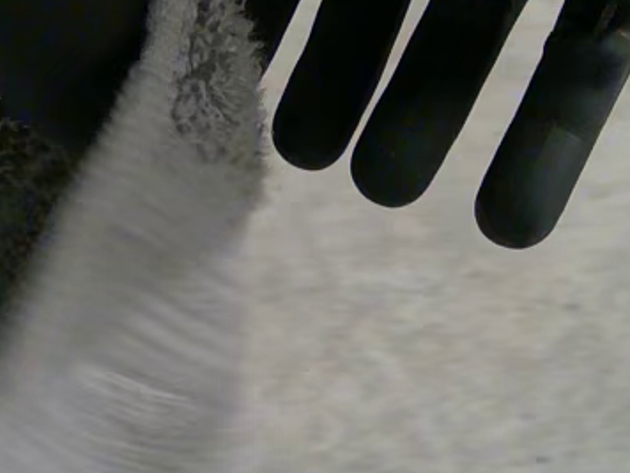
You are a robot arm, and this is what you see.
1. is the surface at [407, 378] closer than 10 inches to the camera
nope
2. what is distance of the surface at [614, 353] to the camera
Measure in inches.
roughly 23.2 inches
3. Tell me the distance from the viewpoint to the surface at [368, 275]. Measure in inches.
roughly 22.8 inches
